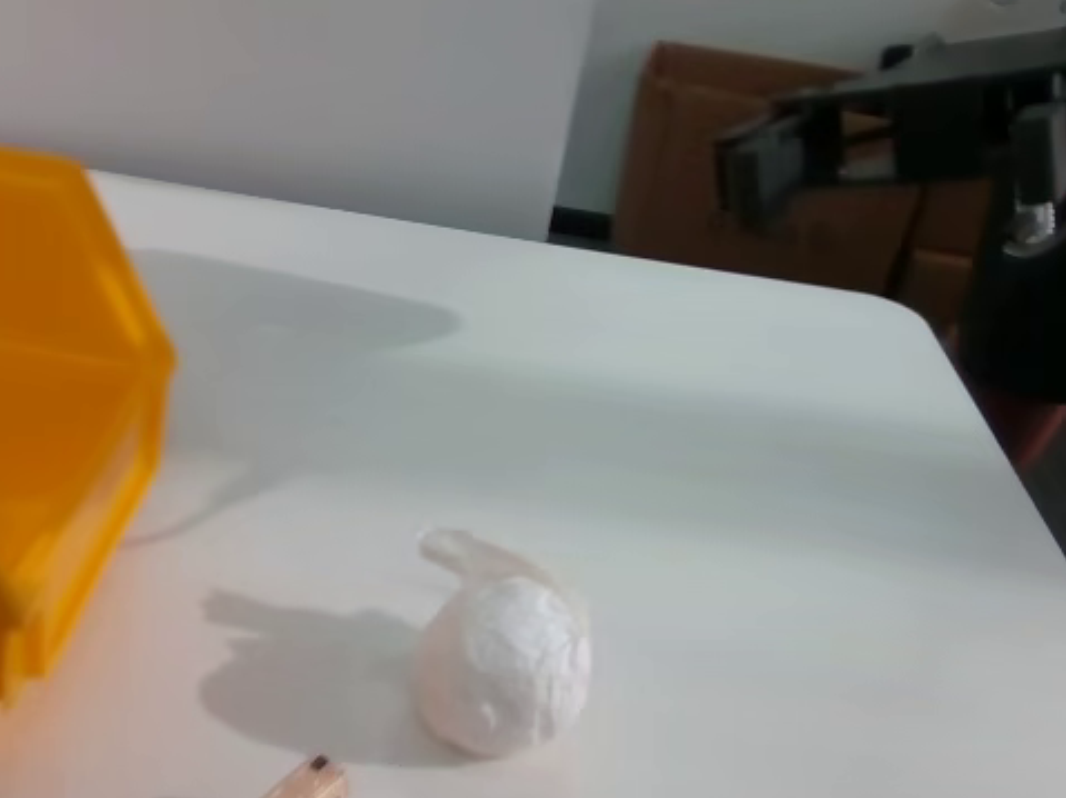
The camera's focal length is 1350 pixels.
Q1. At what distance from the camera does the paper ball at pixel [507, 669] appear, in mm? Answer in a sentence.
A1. The paper ball at pixel [507, 669] is at a depth of 363 mm.

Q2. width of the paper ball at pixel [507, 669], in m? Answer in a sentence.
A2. The paper ball at pixel [507, 669] is approximately 0.049 m in width.

